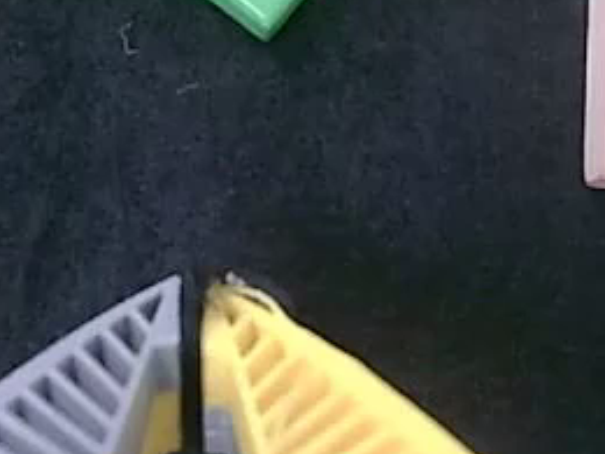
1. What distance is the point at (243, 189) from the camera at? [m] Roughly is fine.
Around 0.14 m
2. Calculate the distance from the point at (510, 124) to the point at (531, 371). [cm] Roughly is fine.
Around 3 cm
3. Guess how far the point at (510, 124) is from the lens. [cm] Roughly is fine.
Around 14 cm
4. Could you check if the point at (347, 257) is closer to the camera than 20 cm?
Yes
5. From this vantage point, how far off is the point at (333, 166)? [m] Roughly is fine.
Around 0.14 m
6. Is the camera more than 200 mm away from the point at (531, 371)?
No
